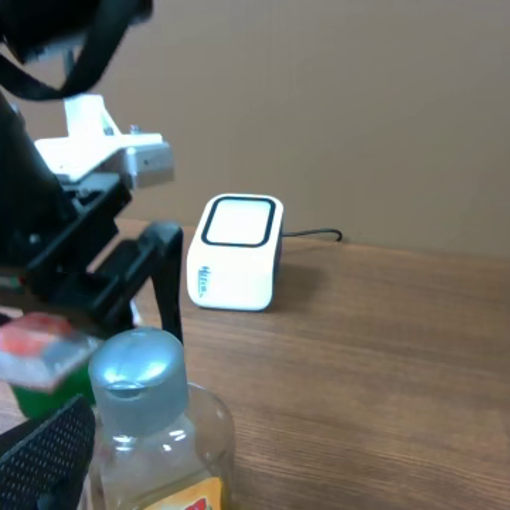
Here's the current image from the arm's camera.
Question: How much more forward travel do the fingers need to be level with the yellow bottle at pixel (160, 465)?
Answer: Roughly 45 millimetres.

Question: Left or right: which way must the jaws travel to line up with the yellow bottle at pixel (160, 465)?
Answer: Left.

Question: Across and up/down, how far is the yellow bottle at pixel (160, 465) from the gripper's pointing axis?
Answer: Left by 56 millimetres, down by 66 millimetres.

